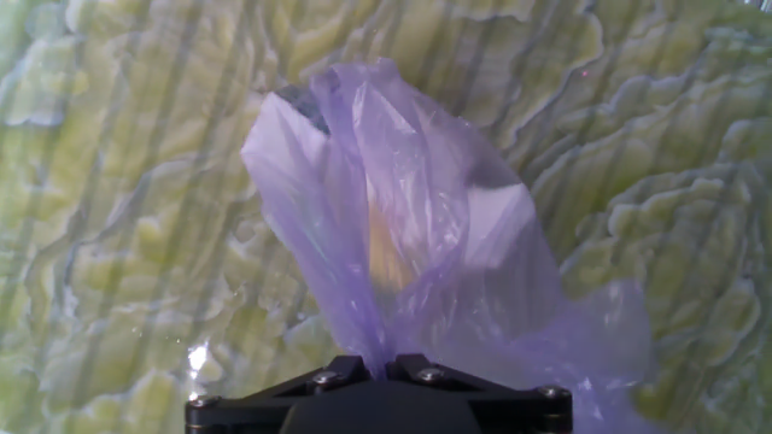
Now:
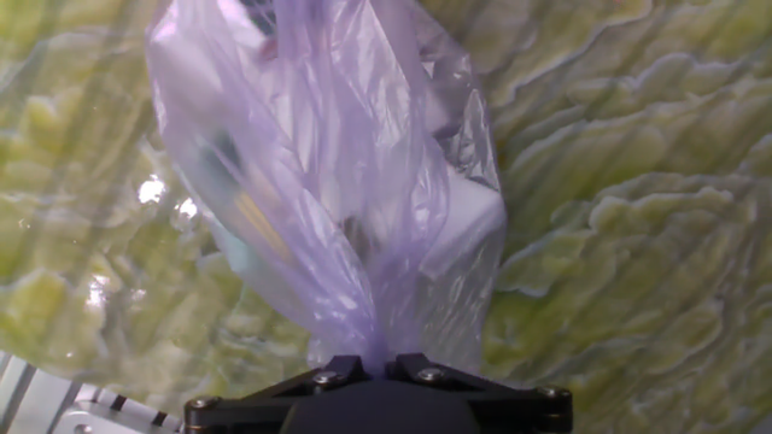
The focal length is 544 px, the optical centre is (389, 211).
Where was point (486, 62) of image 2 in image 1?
[487, 116]
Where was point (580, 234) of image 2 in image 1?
[605, 243]
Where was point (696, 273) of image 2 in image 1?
[717, 257]
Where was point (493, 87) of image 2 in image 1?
[497, 134]
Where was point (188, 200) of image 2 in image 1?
[271, 281]
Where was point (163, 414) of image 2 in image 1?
out of view
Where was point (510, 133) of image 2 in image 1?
[521, 168]
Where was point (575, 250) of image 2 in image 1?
[605, 258]
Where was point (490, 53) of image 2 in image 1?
[488, 109]
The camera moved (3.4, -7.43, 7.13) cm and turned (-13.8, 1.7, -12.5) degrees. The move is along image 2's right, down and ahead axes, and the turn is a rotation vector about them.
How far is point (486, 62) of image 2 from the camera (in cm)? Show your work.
Match in image 1: (487, 116)
Lens distortion: small
Corrected for the turn = (487, 116) rotated by (13.8, -1.7, 12.5) degrees = (511, -2)
Shift in y = -2 - 62 = -64 px
Pixels from centre = -2 - 211 = -213 px
Depth = (focal length × move down - pixels from centre × move ahead) / shift = (544 × (-7.43) - (-213) × 7.13) / (-64) = (-4041.92 - (-1518.69)) / (-64) = -2523.23 / (-64) = 39.4 cm
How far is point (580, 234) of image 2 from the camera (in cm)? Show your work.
Match in image 1: (605, 243)
Lens distortion: small
Corrected for the turn = (605, 243) rotated by (13.8, -1.7, 12.5) degrees = (590, 157)
Shift in y = 157 - 234 = -77 px
Pixels from centre = 157 - 211 = -54 px
Depth = (focal length × move down - pixels from centre × move ahead) / shift = (544 × (-7.43) - (-54) × 7.13) / (-77) = (-4041.92 - (-385.02)) / (-77) = -3656.9 / (-77) = 47.5 cm
